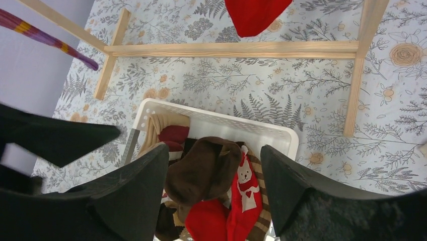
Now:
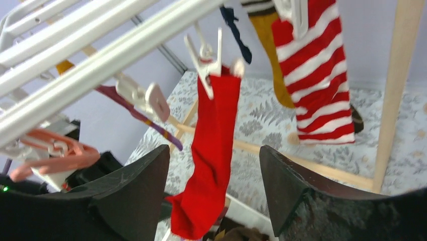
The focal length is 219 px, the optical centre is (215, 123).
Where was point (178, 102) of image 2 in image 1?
[101, 24]
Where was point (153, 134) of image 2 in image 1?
[79, 71]
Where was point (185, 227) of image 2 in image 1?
moved
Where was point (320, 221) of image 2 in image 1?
on the gripper
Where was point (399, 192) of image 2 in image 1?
[384, 52]
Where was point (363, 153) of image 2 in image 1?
[339, 20]
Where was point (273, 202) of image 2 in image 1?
on the gripper
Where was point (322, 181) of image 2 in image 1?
on the gripper
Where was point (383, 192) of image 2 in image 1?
[366, 57]
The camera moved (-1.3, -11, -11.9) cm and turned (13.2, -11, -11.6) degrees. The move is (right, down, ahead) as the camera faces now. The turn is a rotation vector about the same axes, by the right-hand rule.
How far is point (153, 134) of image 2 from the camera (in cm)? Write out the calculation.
Match in image 1: (79, 71)
Lens distortion: small
Corrected for the turn = (79, 71) rotated by (-13.2, 11, 11.6) degrees = (142, 105)
Parallax in y = 105 - 134 = -29 px
Pixels from centre = 105 - 123 = -18 px
Depth = (focal length · move down - pixels from centre · move ahead) / parallax = (219 · (-11) - (-18) · (-11.9)) / (-29) = (-2409 - 214.2) / (-29) = -2623.2 / (-29) = 90.5 cm
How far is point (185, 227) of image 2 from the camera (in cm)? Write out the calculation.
Match in image 1: it moved, so can't triangulate
Depth ≈ 24.6 cm
